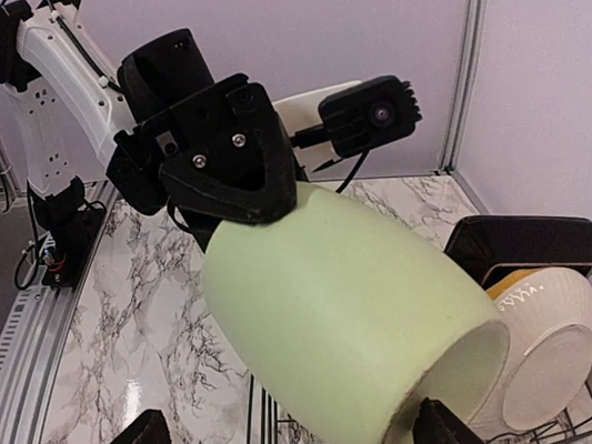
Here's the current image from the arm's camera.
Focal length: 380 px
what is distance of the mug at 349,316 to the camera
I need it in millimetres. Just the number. 94
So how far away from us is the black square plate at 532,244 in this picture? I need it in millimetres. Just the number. 305
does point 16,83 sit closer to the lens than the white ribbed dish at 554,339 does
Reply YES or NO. NO
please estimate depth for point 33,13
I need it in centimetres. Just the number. 27.5
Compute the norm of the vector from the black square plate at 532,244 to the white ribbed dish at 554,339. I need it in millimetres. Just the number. 88
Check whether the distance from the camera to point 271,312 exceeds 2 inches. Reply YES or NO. YES
